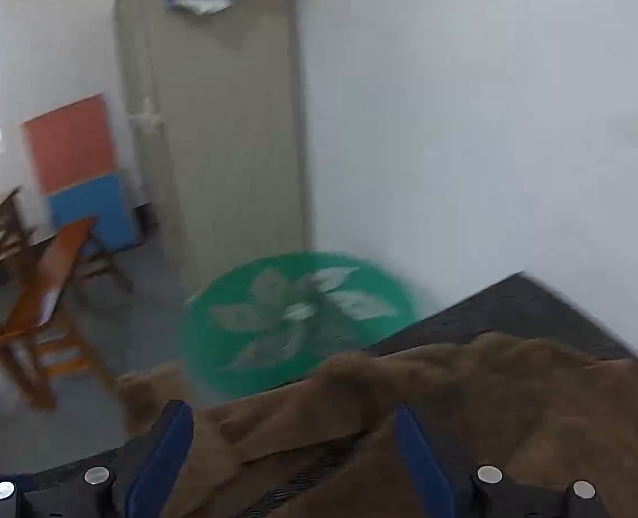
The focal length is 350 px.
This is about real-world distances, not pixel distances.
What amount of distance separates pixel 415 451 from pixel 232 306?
2.419 feet

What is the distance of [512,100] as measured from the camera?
49.8 cm

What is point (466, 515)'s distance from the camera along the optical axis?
58 mm

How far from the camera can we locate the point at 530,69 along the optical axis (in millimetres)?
443

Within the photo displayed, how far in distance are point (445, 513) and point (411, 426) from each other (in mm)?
33

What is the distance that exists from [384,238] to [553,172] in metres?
0.515

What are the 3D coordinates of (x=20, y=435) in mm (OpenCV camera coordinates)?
(-1405, 786, 1049)

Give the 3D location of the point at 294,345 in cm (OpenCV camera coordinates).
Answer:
(-4.8, 17.2, 69.0)

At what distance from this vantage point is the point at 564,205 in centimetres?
47.8

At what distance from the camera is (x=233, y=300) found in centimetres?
80.7

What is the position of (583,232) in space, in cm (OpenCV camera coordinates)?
(43.4, -6.0, 45.9)

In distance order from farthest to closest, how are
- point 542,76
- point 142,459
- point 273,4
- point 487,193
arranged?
point 273,4 → point 487,193 → point 542,76 → point 142,459

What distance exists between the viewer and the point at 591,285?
462mm

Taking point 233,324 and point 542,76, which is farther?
point 233,324

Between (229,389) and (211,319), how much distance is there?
8.00 inches

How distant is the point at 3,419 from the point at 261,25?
209.0cm

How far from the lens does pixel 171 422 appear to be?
0.288 ft

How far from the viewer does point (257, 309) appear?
0.782m

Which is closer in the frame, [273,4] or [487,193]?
[487,193]

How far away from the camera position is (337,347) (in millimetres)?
689

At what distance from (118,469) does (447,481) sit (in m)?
0.081

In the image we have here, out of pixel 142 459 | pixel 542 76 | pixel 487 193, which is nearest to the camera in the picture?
pixel 142 459

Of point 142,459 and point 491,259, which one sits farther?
point 491,259
